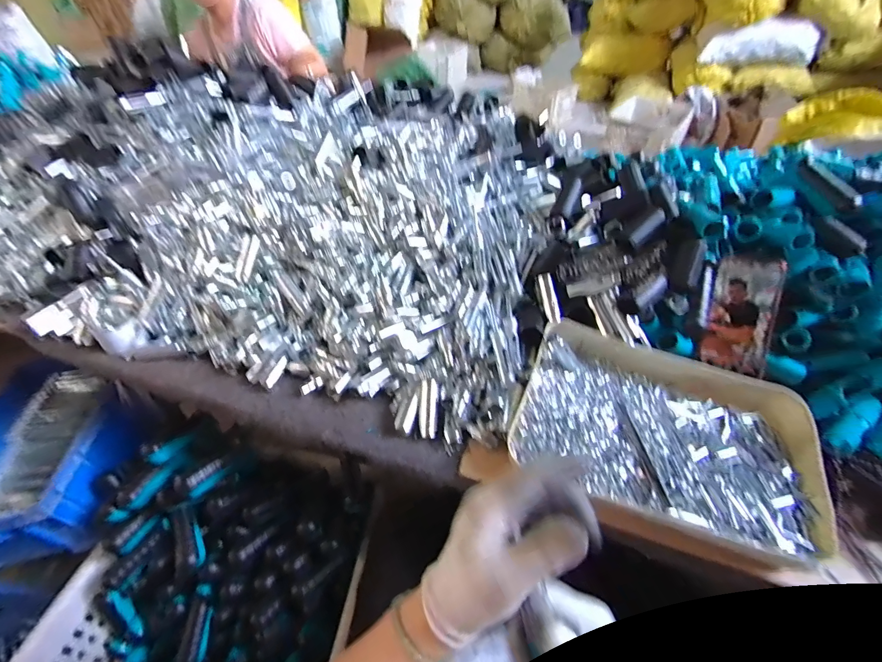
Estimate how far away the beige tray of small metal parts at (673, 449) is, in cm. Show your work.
Opposite edges: (510, 423), (836, 524)
True size parallel to the image plane ≈ 41.4 cm
Apparent size = √((836 - 510)² + (524 - 423)²) = 341 px
Focal length ≈ 400 px
Depth = focal length × true size / apparent size = 400 × 41.4 / 341 = 48.6 cm
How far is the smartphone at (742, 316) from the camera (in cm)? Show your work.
Opposite edges: (753, 258), (726, 369)
True size parallel to the image plane ≈ 15.1 cm
Apparent size = √((753 - 726)² + (369 - 258)²) = 114 px
Depth = focal length × true size / apparent size = 400 × 15.1 / 114 = 53.0 cm
